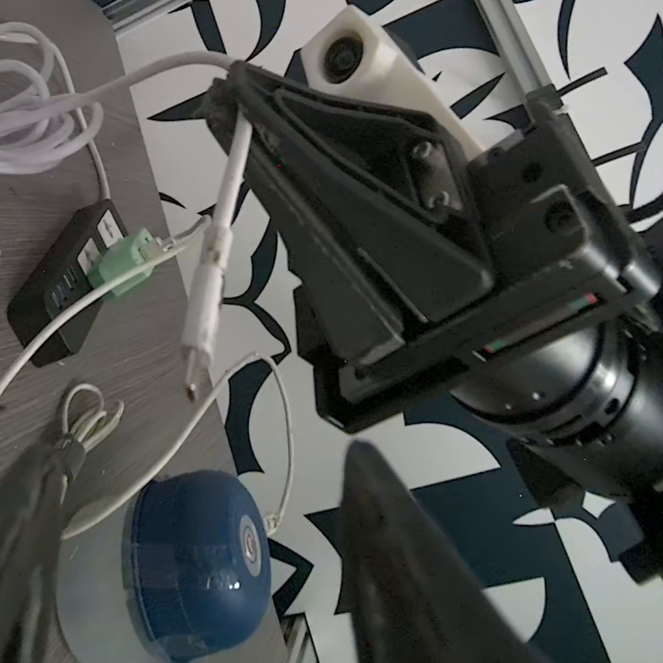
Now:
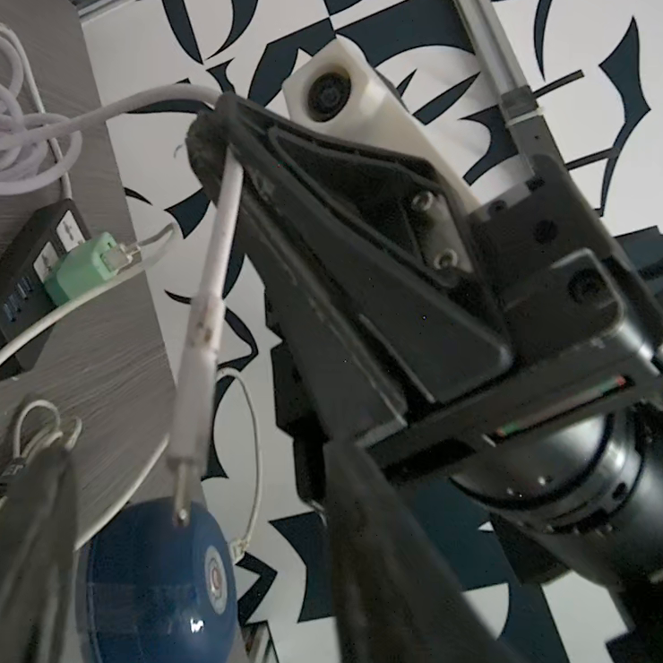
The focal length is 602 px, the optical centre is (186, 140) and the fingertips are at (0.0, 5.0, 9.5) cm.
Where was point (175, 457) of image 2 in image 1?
[187, 354]
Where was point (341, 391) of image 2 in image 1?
[347, 318]
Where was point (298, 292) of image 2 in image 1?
[304, 232]
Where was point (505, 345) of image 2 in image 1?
[486, 269]
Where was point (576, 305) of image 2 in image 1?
[550, 233]
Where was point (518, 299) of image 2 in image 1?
[502, 231]
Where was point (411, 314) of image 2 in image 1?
[403, 246]
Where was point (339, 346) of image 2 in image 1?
[341, 276]
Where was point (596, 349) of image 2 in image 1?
[565, 270]
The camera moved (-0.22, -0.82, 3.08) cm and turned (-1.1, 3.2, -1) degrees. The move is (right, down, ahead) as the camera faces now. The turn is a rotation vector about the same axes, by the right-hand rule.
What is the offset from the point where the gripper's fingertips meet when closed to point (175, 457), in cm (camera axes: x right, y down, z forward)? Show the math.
Same point in image 1: (187, 354)
Lens distortion: small
With the camera's turn undone = (187, 354) rotated by (1.1, -3.2, 1) degrees = (150, 341)
Parallax in y = 341 - 457 = -116 px
Pixels from centre = 341 - 140 = 201 px
Depth = (focal length * move down - pixels from centre * move ahead) / parallax = (602 * (-0.82) - 201 * 3.08) / (-116) = (-493.64 - 619.08) / (-116) = -1112.72 / (-116) = 9.6 cm
Right of the camera ~ -0.2 cm
Down from the camera ~ 4.7 cm
From the fingertips = (right, down, depth) - fingertips = (-0.2, 4.7, 9.6) - (0.0, 5.0, 9.5) = (-0.2, -0.3, 0.1) cm
Between the fingers? yes
